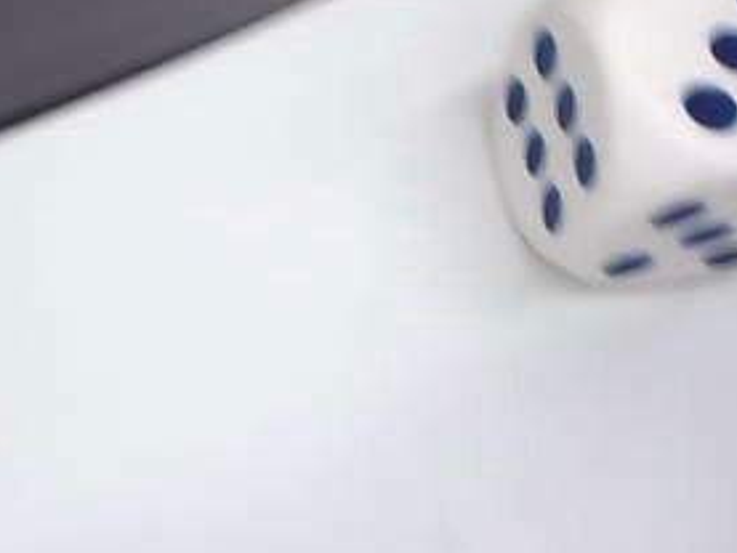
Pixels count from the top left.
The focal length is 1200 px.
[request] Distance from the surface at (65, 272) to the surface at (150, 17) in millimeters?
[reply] 741mm
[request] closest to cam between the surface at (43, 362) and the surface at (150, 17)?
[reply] the surface at (43, 362)
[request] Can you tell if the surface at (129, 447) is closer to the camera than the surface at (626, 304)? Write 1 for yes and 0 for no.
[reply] 1
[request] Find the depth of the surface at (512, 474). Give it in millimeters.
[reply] 366mm
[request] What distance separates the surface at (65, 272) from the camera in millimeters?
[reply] 353mm
